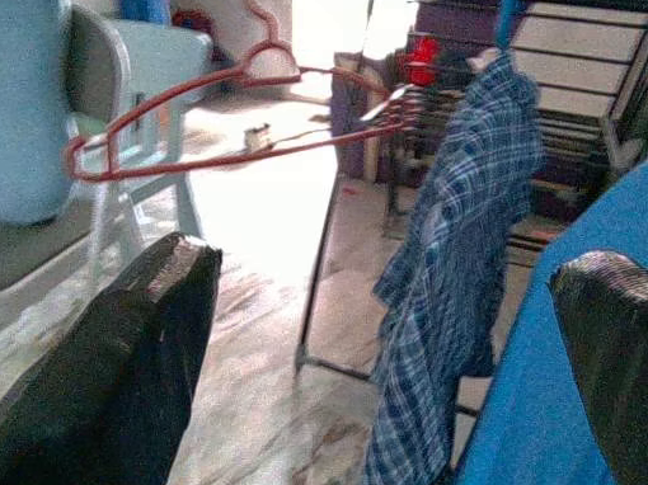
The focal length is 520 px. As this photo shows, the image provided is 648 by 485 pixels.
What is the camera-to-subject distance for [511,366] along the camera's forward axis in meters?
0.35

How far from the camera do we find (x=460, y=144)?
409 mm

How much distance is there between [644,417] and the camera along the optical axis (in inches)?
2.82

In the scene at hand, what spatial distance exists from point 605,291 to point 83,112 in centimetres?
92.8

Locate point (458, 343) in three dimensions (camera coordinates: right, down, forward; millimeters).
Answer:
(138, 104, 525)

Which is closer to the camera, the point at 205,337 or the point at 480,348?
the point at 205,337

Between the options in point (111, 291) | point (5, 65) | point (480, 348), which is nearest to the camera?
point (111, 291)

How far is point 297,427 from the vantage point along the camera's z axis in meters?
1.05

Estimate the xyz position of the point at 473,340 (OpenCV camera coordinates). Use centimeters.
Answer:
(16.5, 10.8, 56.3)

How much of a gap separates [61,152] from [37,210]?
102mm

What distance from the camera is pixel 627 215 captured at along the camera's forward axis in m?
0.34

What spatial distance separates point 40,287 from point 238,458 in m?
0.47

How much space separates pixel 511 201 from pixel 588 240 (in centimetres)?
13.6

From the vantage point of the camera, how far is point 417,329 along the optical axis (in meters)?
0.42

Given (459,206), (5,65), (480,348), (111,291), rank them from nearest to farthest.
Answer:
(111,291), (459,206), (480,348), (5,65)

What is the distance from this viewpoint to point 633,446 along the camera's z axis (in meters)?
0.07

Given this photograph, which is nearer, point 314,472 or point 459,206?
point 459,206

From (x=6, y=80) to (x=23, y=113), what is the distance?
0.170 feet

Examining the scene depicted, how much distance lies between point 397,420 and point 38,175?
0.71 m

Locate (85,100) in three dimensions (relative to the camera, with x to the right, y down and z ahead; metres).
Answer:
(-0.392, -0.233, 0.867)

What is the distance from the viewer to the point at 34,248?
848 millimetres

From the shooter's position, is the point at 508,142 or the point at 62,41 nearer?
the point at 508,142

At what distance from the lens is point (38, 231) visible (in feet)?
2.91
